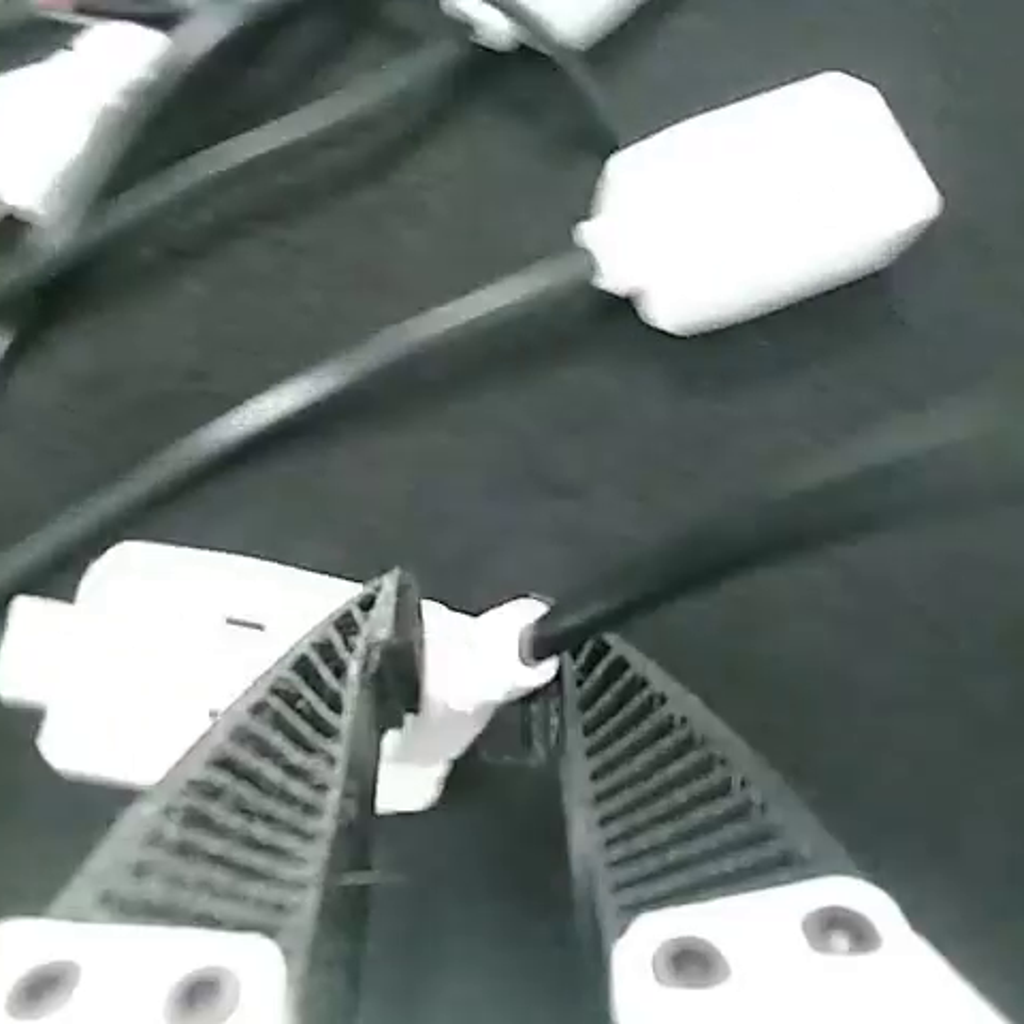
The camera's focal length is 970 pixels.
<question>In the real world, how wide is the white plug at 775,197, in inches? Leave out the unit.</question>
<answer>1.3</answer>
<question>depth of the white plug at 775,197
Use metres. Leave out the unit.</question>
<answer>0.154</answer>
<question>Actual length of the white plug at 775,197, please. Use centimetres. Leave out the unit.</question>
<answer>5.4</answer>
